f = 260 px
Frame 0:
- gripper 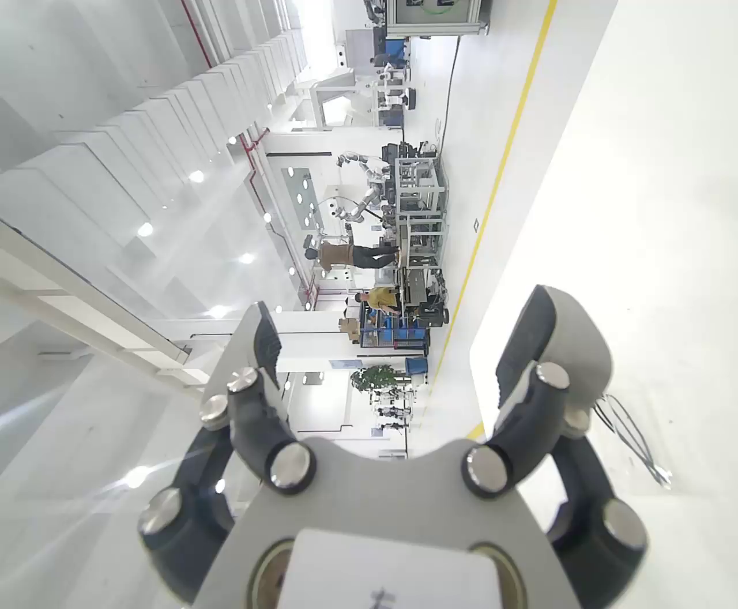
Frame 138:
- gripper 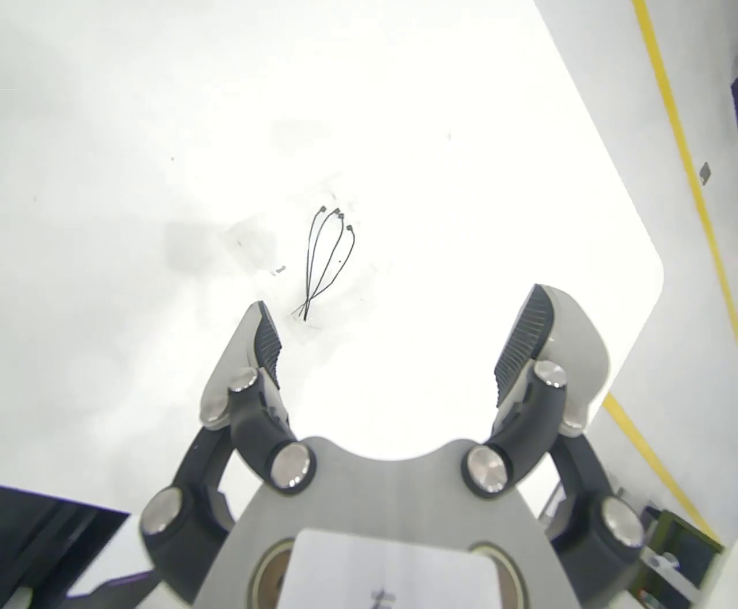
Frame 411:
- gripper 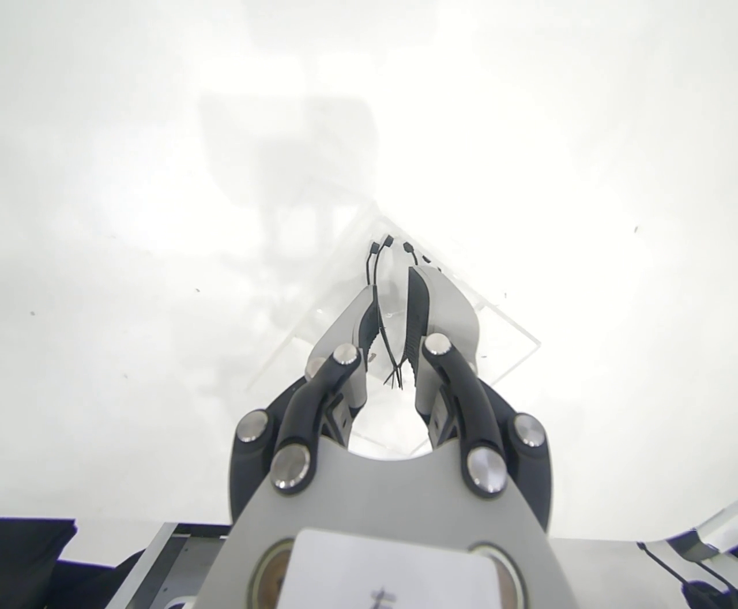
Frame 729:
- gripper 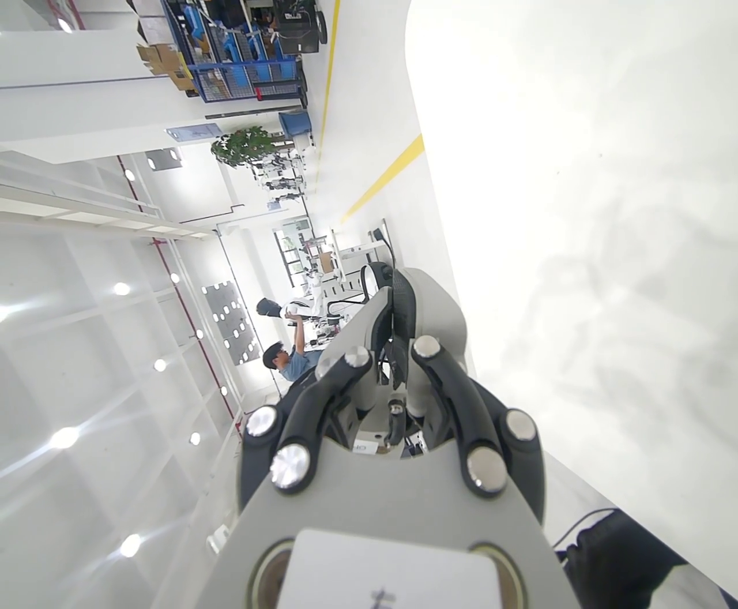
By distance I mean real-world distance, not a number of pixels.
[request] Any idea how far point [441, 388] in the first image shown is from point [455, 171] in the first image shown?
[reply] roughly 11.6 feet
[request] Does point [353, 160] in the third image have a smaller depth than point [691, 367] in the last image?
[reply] yes
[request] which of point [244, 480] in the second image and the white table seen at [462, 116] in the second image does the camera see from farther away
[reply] the white table seen at [462, 116] in the second image
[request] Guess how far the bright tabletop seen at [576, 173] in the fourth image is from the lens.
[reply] roughly 0.6 feet
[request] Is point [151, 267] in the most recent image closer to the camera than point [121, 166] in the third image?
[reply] no
